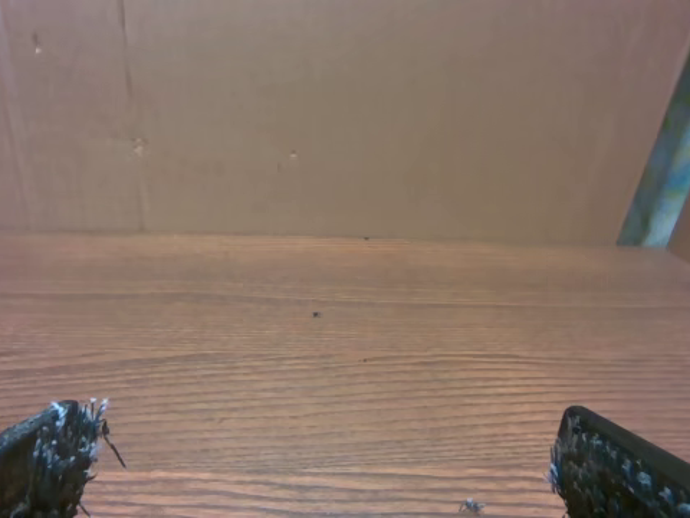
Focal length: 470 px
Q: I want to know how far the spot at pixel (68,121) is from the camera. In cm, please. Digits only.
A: 54.4
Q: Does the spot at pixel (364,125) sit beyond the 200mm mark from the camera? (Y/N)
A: Y.
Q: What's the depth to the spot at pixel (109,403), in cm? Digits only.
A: 33.6
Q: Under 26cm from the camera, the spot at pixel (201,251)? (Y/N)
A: N.
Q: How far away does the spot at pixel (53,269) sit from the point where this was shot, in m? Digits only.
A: 0.506
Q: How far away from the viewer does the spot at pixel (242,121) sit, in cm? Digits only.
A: 56.2
